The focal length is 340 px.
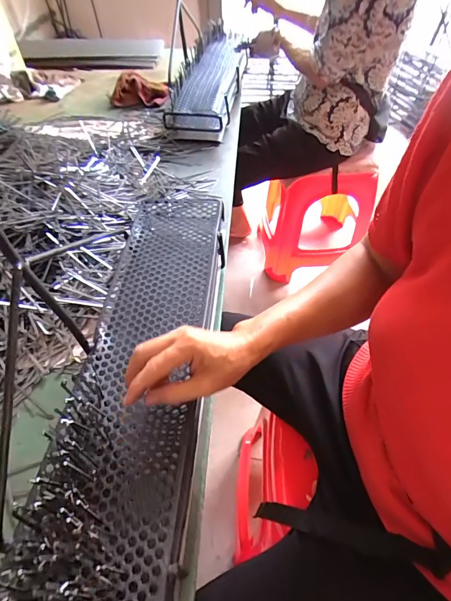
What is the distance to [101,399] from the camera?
389 mm

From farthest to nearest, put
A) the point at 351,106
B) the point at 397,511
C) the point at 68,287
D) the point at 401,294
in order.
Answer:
1. the point at 351,106
2. the point at 68,287
3. the point at 397,511
4. the point at 401,294

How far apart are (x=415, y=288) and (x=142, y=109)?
108.0 centimetres

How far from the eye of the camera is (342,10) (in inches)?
30.83

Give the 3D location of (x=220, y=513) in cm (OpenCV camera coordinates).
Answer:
(-1.2, 56.7, 91.9)

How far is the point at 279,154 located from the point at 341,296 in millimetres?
803

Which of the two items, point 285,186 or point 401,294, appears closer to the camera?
point 401,294

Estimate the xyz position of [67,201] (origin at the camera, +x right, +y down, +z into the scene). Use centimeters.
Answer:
(-29.9, -18.7, 65.4)

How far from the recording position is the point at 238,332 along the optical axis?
14.93 inches

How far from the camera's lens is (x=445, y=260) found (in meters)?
0.26

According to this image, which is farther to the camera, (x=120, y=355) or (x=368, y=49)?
(x=368, y=49)

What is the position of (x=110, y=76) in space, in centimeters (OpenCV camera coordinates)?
(-40.8, -79.4, 122.1)

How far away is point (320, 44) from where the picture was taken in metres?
0.89

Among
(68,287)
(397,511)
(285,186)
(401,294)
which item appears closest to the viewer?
(401,294)

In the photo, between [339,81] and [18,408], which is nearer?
[18,408]

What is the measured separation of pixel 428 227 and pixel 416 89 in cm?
260.2

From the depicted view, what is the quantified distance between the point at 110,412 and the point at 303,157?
998mm

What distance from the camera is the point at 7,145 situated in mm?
689

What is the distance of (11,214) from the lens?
0.57 metres

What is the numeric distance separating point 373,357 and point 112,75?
1.34m

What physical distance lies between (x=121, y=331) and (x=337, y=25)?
86.6cm

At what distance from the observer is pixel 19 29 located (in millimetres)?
1948

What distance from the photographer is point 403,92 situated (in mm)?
2218
